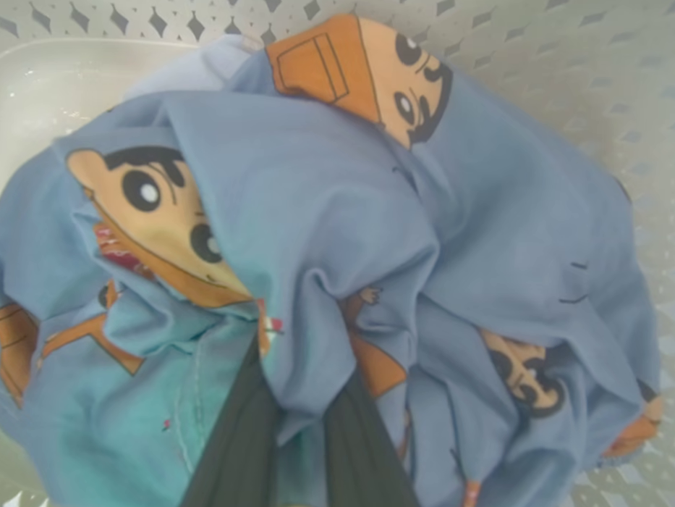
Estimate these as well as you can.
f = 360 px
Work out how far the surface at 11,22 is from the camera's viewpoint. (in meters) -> 0.091 metres
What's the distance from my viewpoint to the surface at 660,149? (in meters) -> 0.113 metres
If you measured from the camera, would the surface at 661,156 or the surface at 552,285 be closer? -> The surface at 552,285
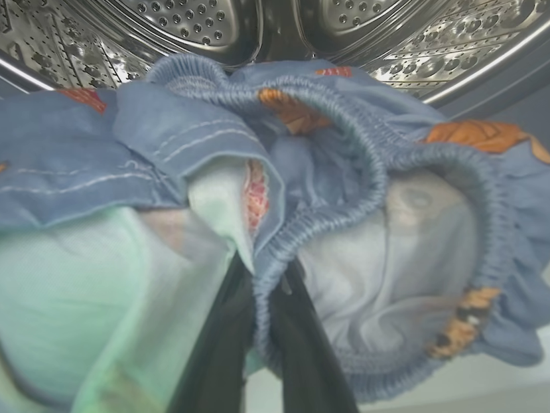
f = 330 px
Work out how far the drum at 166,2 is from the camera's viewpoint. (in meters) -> 0.354 metres
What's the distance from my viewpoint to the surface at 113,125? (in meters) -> 0.104 metres
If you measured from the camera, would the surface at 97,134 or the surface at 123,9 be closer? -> The surface at 97,134
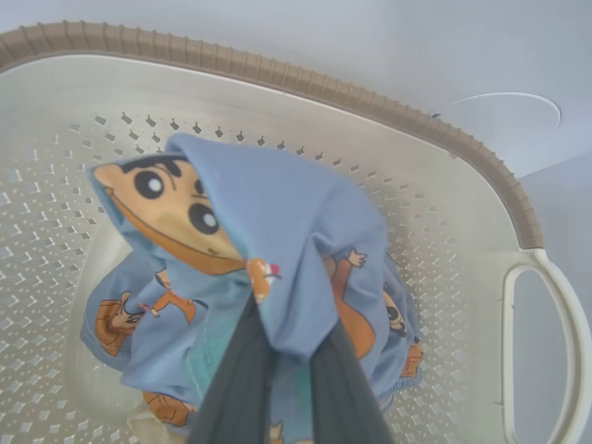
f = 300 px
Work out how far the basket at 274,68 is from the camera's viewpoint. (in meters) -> 0.134 metres
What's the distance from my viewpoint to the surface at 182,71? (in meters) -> 0.133 metres
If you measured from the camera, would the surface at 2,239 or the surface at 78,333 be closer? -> The surface at 2,239
